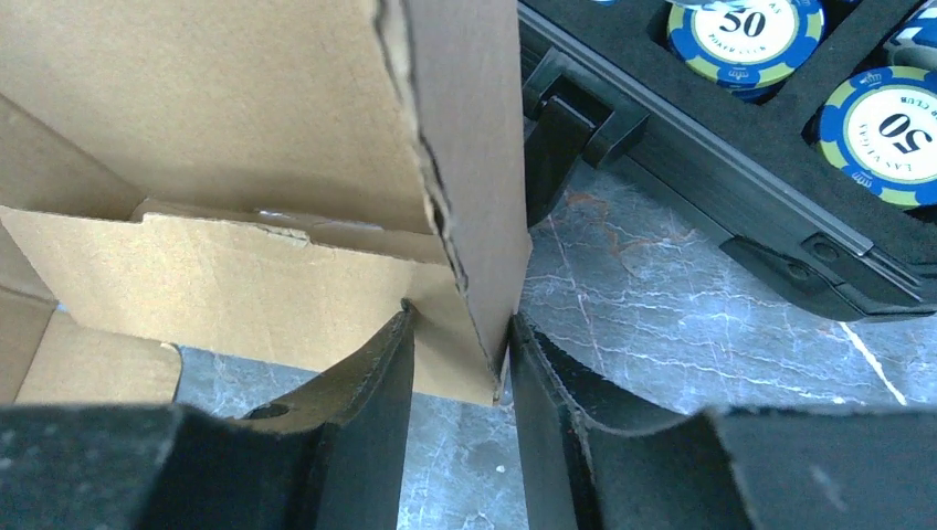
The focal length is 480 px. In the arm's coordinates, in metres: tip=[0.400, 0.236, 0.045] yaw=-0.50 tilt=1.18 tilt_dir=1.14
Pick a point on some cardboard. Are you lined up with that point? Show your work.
Cardboard: at (262, 176)
Spot straight below the gripper: (461, 320)
Offset right in the picture ~ -0.070 m
Offset up in the picture ~ 0.052 m
Picture right, in the arm's axes = (cos(yaw), sin(yaw)) = (cos(-0.50), sin(-0.50)) = (0.878, -0.479)
Picture up, in the arm's axes = (-sin(yaw), cos(yaw)) = (0.479, 0.878)
Move = offset right * picture right + offset up * picture up = -0.070 * (0.878, -0.479) + 0.052 * (0.479, 0.878) = (-0.037, 0.079) m
New position = tip + move = (0.400, 0.236) + (-0.037, 0.079) = (0.363, 0.315) m
Length of the move = sqrt((-0.037)**2 + 0.079**2) = 0.087 m
Lined up (within 0.02 m)? 0.087 >= 0.02, so no
